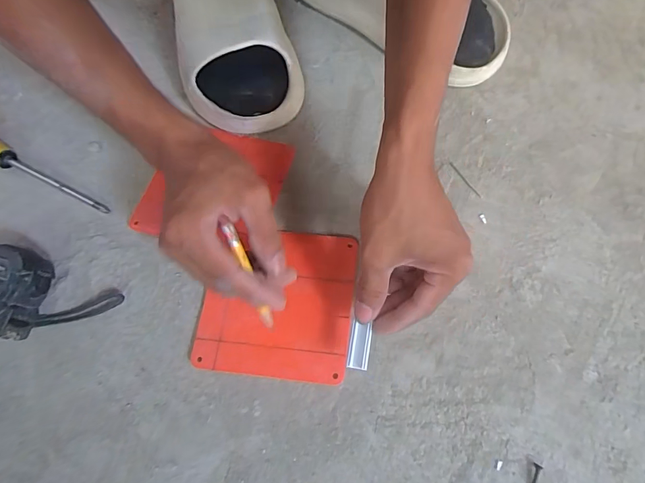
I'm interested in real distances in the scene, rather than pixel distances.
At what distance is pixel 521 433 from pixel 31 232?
18.12 inches

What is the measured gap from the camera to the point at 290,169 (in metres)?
0.379

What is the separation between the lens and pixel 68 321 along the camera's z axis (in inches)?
13.59

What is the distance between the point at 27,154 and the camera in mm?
408

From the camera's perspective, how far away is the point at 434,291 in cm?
26.3

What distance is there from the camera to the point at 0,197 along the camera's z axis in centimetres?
40.5

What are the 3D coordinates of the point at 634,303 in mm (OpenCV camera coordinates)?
(262, 52, 319)

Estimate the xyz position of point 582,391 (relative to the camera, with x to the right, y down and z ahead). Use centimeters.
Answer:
(20.3, 11.7, 29.9)

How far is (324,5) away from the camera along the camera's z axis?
0.442 m

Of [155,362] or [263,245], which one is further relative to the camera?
[155,362]

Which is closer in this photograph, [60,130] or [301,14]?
[60,130]

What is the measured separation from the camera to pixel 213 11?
0.364 metres

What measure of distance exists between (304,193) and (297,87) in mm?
111

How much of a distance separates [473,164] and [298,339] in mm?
233

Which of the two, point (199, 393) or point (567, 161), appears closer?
point (199, 393)

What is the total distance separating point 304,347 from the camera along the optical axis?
0.319 m

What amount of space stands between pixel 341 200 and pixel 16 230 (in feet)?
1.014

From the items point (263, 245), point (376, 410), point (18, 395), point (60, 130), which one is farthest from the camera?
point (60, 130)

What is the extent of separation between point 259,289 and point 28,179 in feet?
1.022

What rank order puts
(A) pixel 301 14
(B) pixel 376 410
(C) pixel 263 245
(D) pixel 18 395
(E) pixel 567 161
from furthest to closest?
(A) pixel 301 14 → (E) pixel 567 161 → (D) pixel 18 395 → (B) pixel 376 410 → (C) pixel 263 245

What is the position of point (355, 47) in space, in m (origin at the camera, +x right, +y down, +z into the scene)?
(0.037, -0.216, 0.434)

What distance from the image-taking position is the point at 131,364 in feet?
1.088

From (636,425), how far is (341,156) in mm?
327
